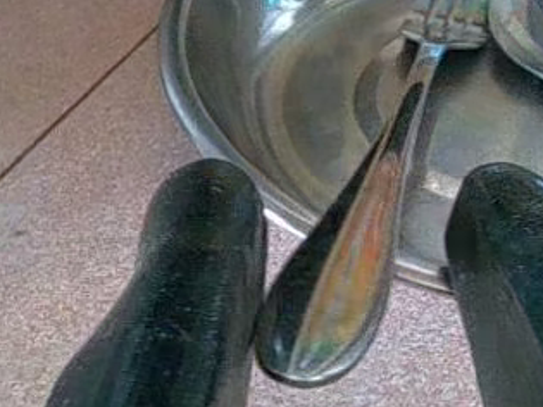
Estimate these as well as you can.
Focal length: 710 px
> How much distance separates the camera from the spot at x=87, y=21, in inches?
8.8 inches
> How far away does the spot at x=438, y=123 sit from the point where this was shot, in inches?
7.2 inches
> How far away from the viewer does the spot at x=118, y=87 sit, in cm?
20.2 centimeters
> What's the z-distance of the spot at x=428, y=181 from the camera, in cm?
17.1 centimeters
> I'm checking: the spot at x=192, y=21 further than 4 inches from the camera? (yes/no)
yes
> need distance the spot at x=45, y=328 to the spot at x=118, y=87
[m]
0.078 meters
